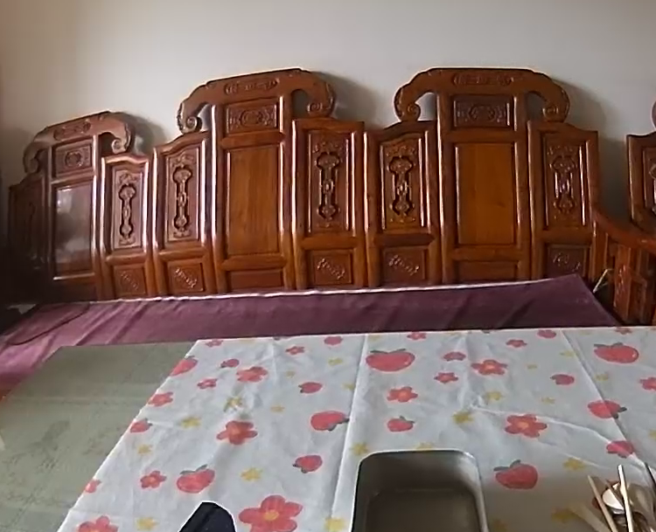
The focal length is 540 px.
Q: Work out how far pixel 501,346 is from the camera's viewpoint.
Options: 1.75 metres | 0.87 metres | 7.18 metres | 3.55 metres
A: 0.87 metres
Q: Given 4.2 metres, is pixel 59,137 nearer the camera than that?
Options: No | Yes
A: Yes
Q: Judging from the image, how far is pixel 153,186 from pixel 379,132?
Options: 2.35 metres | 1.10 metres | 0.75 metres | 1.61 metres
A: 0.75 metres
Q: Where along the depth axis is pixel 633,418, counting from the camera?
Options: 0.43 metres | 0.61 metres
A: 0.61 metres
